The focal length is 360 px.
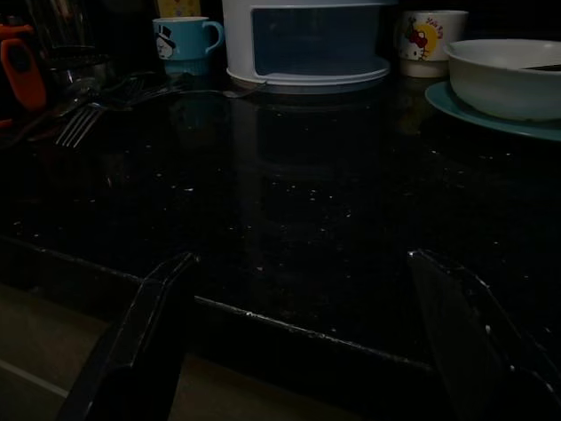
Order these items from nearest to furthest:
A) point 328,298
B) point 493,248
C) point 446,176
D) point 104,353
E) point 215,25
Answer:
point 104,353 < point 328,298 < point 493,248 < point 446,176 < point 215,25

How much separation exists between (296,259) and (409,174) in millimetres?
125

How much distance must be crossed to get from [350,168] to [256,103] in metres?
0.20

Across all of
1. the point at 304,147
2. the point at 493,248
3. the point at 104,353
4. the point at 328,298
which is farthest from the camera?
the point at 304,147

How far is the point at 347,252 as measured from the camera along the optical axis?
18.5cm

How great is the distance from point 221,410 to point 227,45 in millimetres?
433

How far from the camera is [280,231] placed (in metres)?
0.20

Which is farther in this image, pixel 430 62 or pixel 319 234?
pixel 430 62

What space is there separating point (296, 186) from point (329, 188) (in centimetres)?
2.2

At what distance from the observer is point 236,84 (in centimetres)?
49.3

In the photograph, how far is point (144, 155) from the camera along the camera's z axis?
300 millimetres

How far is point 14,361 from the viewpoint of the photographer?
1.279 ft

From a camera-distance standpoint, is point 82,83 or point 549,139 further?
point 82,83

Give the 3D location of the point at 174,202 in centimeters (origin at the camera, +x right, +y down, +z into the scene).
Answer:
(-6.8, -0.5, 23.3)

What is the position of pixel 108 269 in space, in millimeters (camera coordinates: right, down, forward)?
(-85, 29, 180)

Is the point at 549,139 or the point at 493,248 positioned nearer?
the point at 493,248

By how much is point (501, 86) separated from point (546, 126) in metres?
0.06

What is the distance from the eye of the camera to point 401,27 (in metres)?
0.50

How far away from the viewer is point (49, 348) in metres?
0.33

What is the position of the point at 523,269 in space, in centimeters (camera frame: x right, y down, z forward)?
(11.4, 2.8, 16.9)

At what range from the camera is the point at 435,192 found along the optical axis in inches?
9.26

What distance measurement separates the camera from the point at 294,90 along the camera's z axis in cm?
45.1

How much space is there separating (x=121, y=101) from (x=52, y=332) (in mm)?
249
